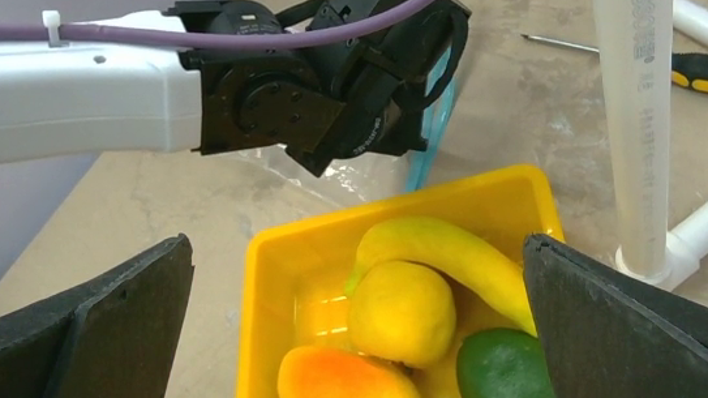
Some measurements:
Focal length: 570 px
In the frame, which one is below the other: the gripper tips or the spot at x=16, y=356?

In the frame, the spot at x=16, y=356 is below the gripper tips.

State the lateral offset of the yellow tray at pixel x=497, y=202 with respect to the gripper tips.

It comes to 10.4 centimeters to the right.

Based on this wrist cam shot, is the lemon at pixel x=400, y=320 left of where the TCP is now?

No

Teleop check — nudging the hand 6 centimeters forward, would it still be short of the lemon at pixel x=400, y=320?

Yes

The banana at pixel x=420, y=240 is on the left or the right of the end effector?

That's right.

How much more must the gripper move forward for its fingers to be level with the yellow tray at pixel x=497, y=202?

18.1 centimeters.

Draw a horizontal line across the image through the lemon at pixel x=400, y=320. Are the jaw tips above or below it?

The jaw tips appear above the lemon at pixel x=400, y=320 in the image.

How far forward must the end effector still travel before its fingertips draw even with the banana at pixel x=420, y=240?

Looks like 14.5 centimeters.

